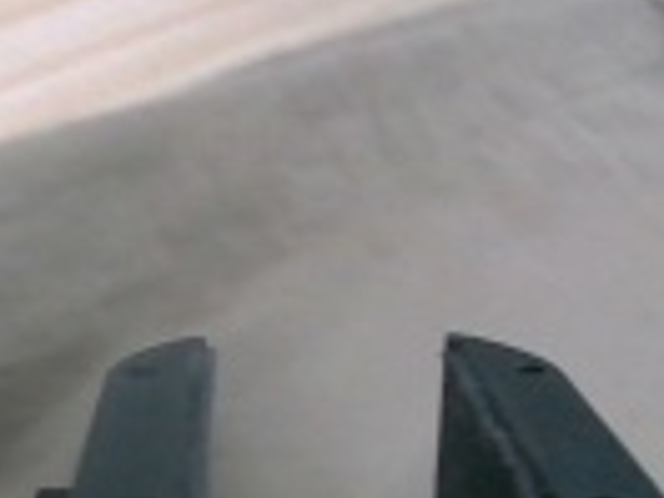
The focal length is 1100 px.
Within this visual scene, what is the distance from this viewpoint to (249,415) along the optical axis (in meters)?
0.178

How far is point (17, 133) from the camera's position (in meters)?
0.199

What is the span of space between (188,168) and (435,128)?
0.204ft

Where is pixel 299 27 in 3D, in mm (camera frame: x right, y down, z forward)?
(-8, -50, 255)

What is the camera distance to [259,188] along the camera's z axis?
21.0 centimetres

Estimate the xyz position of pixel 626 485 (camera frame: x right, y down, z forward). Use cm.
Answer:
(2.1, 1.7, 7.9)

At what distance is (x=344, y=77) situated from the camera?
0.779 ft

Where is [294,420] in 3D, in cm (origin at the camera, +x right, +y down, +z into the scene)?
(-0.7, 2.9, 18.1)

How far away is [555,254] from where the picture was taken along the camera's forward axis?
235 millimetres

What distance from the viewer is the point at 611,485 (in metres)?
0.079

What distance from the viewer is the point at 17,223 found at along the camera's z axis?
17.8cm

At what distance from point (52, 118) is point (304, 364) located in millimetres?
67

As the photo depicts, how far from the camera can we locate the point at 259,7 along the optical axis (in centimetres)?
25.4

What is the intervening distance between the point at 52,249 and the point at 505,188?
0.345ft

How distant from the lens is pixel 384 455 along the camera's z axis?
0.602 feet
